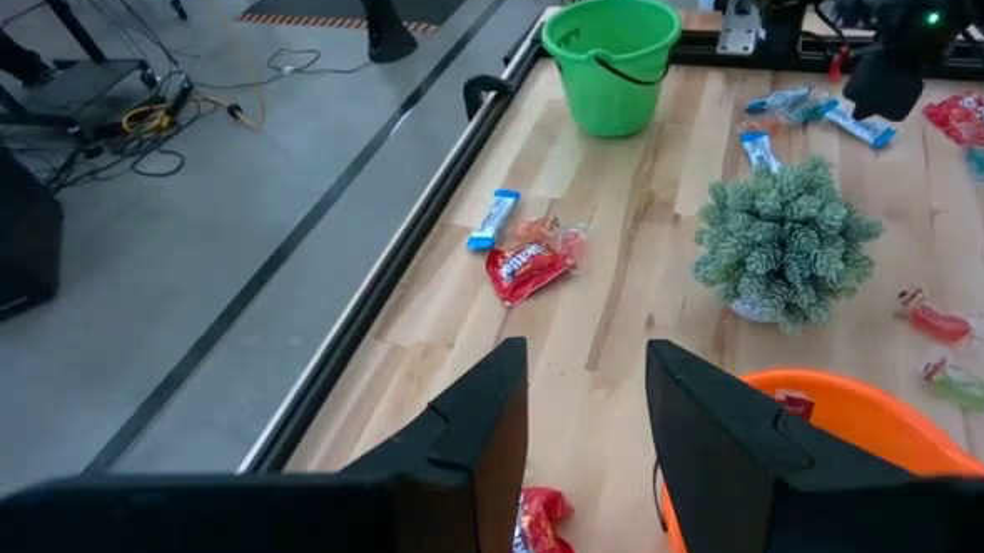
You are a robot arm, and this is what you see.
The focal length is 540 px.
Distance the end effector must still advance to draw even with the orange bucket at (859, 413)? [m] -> around 0.178 meters
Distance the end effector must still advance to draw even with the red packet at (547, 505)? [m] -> around 0.221 meters
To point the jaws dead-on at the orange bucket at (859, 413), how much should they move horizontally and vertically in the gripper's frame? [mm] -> right: 182 millimeters; down: 138 millimeters
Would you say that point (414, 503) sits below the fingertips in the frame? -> yes
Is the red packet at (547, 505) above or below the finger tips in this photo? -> below
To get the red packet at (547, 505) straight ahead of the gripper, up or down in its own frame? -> down
